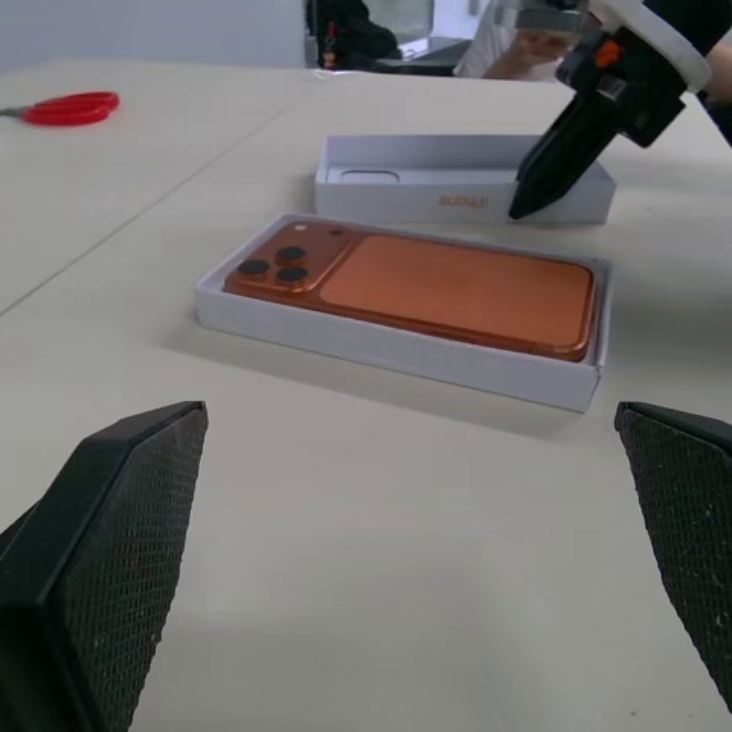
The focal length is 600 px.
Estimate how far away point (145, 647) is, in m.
0.075
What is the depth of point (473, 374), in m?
0.235
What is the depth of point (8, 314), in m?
0.290
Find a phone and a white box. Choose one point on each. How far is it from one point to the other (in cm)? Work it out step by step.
Phone: at (511, 301), depth ~ 25.8 cm
White box: at (528, 377), depth ~ 22.7 cm
Offset in the image plane ~ 3.3 cm
Depth offset = 25.8 - 22.7 = 3.1 cm
Distance = sqrt(offset in the image plane**2 + depth offset**2) = sqrt(3.3**2 + 3.1**2) = 4.5 cm
